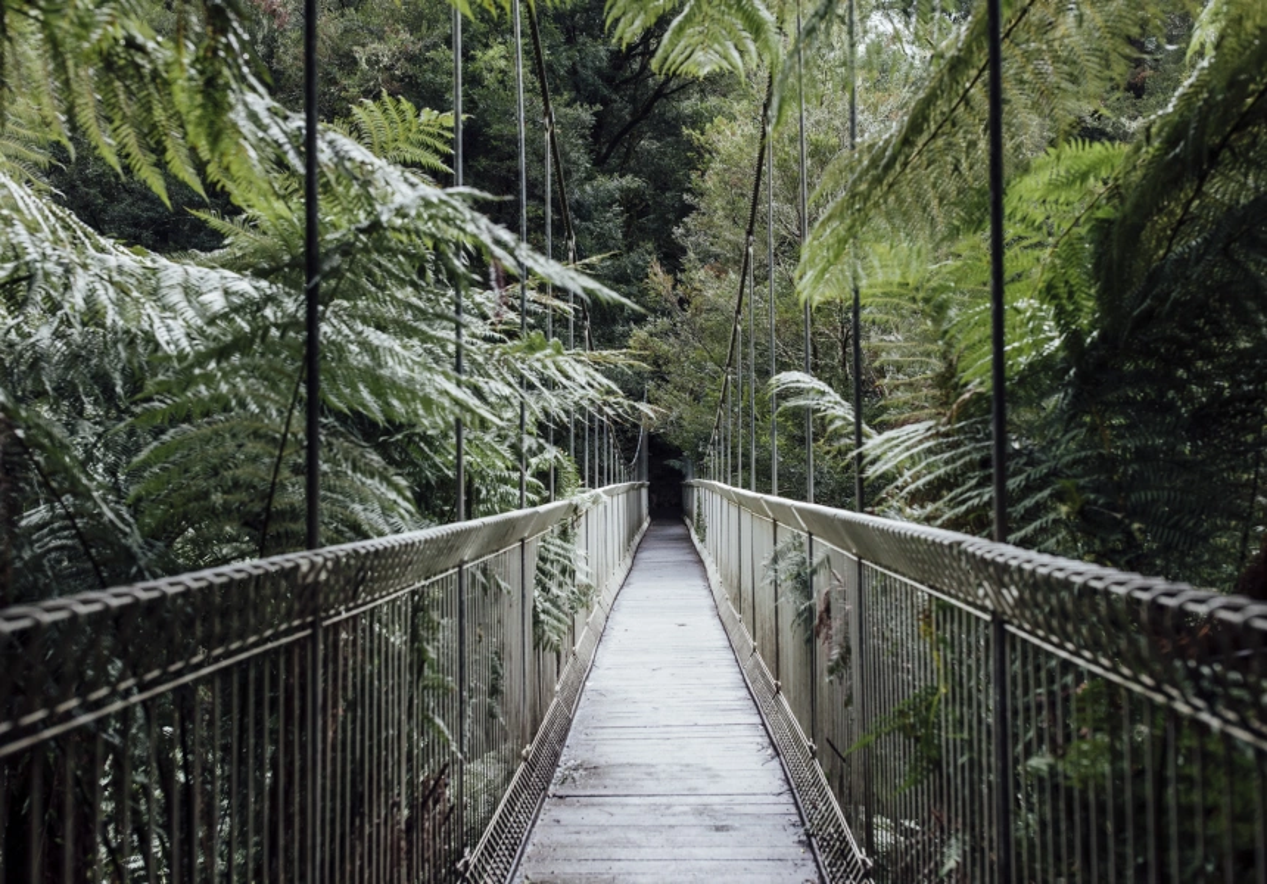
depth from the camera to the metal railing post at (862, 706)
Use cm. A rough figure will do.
That's 442 cm.
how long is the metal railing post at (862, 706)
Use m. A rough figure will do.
Roughly 1.07 m at its longest.
